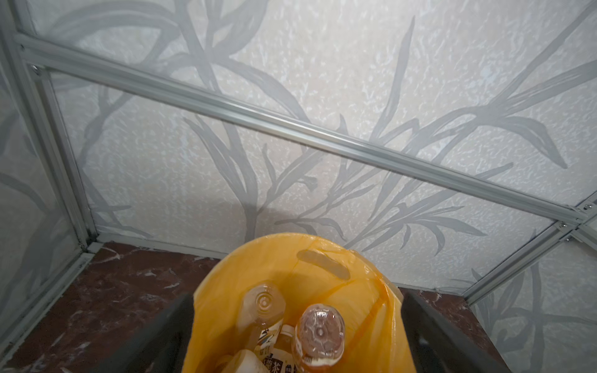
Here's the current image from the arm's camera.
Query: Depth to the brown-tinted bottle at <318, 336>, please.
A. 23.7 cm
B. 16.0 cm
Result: A. 23.7 cm
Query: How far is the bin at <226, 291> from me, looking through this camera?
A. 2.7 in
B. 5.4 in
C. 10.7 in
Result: C. 10.7 in
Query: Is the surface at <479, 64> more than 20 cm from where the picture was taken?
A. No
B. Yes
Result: B. Yes
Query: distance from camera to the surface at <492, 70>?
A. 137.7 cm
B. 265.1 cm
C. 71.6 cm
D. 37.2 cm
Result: D. 37.2 cm
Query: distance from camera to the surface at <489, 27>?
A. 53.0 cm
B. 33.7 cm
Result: B. 33.7 cm
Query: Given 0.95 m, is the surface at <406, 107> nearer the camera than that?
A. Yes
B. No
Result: A. Yes
